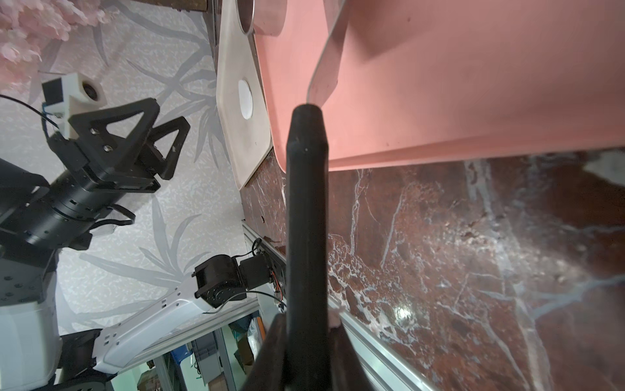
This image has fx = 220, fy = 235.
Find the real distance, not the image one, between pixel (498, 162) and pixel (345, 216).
They're about 5.2 in apart.

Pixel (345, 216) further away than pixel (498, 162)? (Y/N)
Y

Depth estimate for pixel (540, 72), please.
Around 3.3 in.

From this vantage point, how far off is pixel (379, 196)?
The depth is 6.8 in.

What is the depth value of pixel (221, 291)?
Looks like 16.4 in.

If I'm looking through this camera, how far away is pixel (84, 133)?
The depth is 8.6 in.

